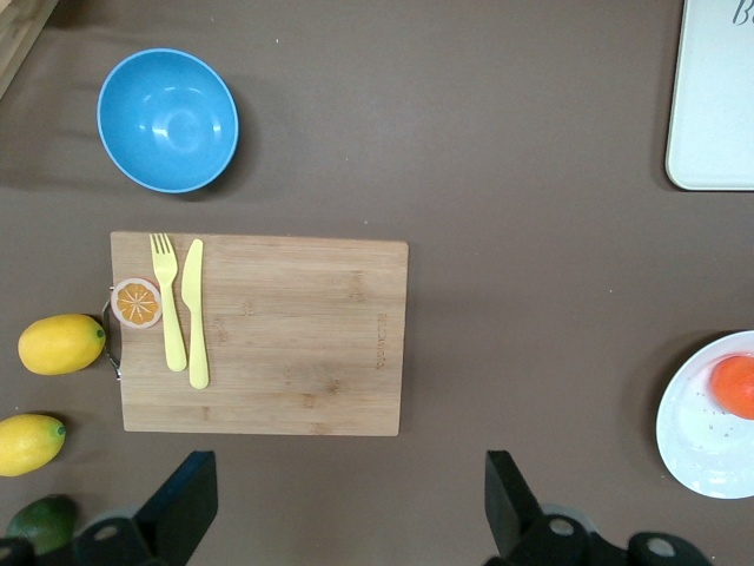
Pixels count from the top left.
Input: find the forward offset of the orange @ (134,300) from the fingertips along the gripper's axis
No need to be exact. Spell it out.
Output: Thirteen inches.
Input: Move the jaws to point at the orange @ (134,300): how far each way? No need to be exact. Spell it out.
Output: Left ten inches / up one inch.
